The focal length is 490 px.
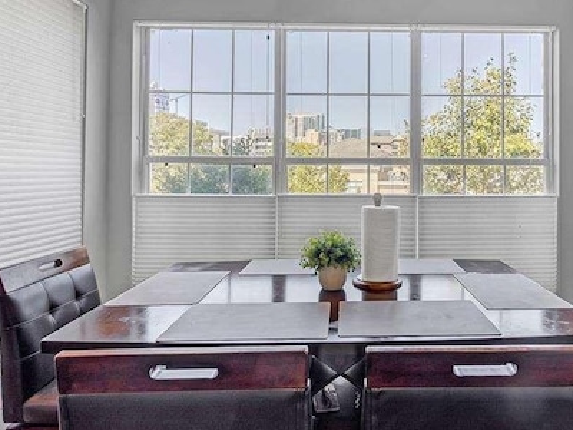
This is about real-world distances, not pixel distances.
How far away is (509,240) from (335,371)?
6.58 feet

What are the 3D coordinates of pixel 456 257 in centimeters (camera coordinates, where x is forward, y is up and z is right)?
(301, -27, 108)

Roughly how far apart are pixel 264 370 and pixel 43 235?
2.19 meters

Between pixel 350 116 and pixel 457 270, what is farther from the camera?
pixel 350 116

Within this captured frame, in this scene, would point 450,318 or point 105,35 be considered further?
point 105,35

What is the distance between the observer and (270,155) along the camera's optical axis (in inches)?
125

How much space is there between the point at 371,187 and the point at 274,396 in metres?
2.34

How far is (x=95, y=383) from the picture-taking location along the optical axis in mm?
951

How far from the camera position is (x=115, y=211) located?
324cm

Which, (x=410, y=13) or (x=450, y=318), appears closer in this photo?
(x=450, y=318)

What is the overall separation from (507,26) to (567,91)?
57 centimetres

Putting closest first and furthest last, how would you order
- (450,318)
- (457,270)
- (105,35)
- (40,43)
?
(450,318) < (457,270) < (40,43) < (105,35)

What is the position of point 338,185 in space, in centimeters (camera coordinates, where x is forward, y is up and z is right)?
(316, 19, 35)

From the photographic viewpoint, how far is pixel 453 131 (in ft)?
10.0

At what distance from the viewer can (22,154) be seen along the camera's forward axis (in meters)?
2.57

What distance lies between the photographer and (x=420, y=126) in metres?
3.06

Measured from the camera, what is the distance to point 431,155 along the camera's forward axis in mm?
3080

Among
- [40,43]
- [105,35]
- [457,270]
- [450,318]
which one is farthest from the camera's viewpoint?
[105,35]

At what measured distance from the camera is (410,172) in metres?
3.09

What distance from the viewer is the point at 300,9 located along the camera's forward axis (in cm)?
305

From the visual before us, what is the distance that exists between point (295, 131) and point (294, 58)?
470mm

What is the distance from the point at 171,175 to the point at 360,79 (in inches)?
53.9

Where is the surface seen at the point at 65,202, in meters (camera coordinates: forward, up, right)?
(2.90, 0.07, -1.20)
